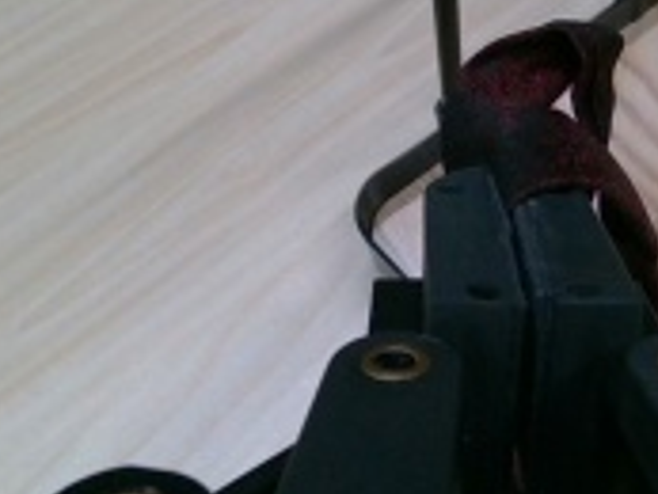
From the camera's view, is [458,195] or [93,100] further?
[93,100]

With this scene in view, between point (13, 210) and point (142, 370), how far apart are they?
95 millimetres

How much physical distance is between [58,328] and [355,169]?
126mm

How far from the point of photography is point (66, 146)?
36.2cm

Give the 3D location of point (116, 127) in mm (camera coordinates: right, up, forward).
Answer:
(-87, 50, 361)

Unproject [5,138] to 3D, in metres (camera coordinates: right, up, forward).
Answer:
(-0.135, 0.046, 0.370)

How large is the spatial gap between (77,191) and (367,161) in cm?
11.8

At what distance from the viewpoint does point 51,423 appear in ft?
1.009

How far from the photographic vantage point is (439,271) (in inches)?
3.59

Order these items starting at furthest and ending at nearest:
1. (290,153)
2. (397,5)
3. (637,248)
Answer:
1. (397,5)
2. (290,153)
3. (637,248)

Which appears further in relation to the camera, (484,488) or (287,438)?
(287,438)

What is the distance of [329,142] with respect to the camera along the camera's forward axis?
33.5 centimetres

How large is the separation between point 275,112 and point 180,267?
0.076m

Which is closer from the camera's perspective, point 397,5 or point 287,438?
point 287,438

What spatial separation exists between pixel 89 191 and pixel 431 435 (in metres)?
0.302

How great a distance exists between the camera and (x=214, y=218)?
1.086 feet

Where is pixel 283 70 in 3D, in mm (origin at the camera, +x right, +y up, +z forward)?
(-18, 75, 356)

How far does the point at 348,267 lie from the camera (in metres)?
0.309

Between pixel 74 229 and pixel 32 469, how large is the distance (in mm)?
93

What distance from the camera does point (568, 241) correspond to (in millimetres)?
94

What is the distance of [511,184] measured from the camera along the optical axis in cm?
11.6

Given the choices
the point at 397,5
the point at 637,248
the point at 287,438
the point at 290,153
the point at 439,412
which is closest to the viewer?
the point at 439,412

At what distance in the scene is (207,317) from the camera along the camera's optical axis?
31.3 cm
